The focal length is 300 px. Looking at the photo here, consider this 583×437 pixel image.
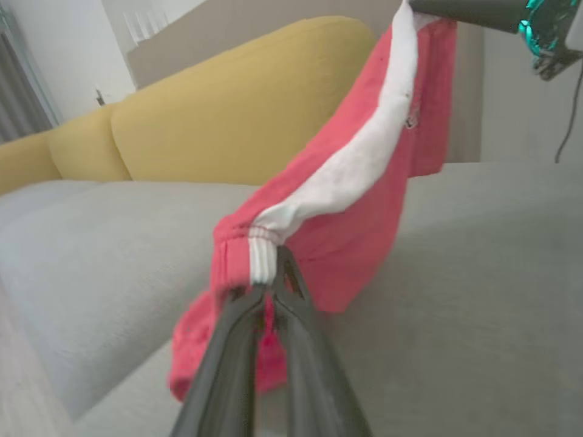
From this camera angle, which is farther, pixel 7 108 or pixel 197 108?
pixel 7 108

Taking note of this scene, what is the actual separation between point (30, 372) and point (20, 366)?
0.07m

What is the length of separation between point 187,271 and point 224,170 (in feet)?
1.65

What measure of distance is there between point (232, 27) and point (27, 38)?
91.11 inches

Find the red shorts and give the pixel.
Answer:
(358, 243)

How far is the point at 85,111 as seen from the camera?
2.09 meters

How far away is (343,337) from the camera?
229 mm

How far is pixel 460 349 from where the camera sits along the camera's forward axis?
200 millimetres

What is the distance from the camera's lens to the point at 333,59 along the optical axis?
2.038 ft

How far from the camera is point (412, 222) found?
370mm

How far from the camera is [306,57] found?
61.8 centimetres

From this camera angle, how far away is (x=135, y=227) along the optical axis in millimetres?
597

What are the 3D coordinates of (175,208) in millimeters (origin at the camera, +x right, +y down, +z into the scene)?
(-267, -24, 667)

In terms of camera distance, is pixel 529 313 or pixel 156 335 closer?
pixel 529 313

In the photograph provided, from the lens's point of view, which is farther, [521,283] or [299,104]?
[299,104]

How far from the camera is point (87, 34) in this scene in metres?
1.59

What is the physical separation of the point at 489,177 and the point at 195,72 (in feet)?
2.60

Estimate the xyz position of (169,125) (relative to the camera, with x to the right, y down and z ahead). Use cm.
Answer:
(-41.5, -31.7, 98.6)
